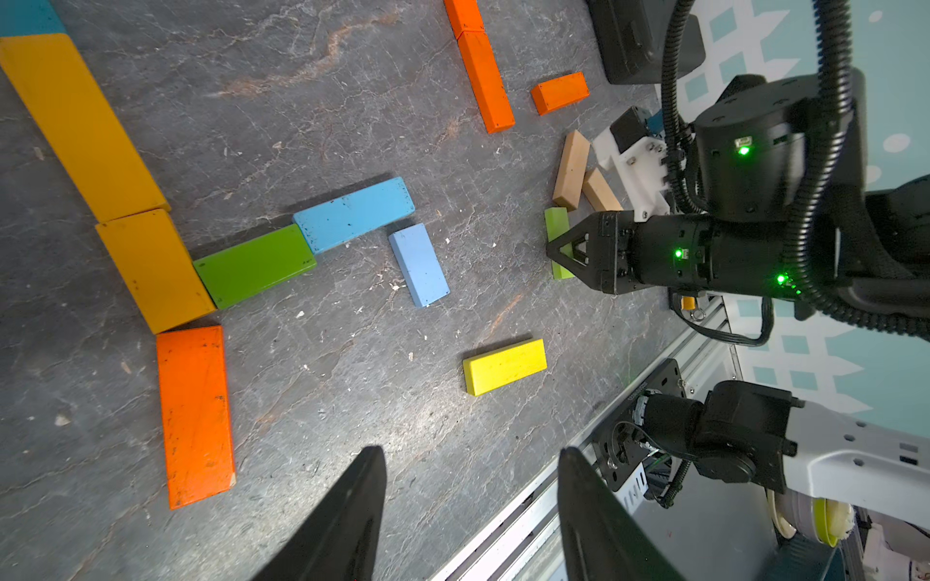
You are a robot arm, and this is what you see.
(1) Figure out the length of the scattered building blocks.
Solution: I'd put the scattered building blocks at 8.4 cm.
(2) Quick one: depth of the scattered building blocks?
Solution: About 23.9 cm.
